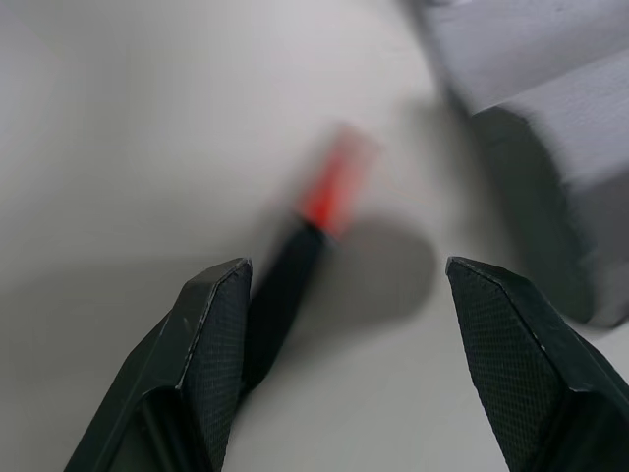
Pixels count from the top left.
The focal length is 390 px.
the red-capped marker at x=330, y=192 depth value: 105 mm
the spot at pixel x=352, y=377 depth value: 102 mm
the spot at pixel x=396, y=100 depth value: 108 mm
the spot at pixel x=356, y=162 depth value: 106 mm
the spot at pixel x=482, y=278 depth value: 84 mm
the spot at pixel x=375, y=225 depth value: 105 mm
